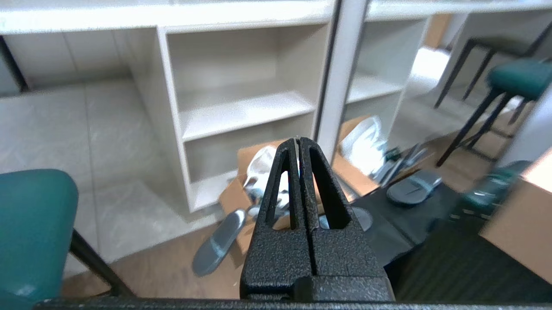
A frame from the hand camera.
<question>Which half of a mirrored copy of this photo contains the white shelving, left or right?</question>
<answer>left</answer>
<question>If the grey slipper tows the white shelving behind it, which way is the pair heading in the image, left or right?</question>
<answer>left</answer>
<question>Printing this photo line by line beginning at the top, would the white shelving start printing later than the grey slipper?</question>
<answer>no</answer>
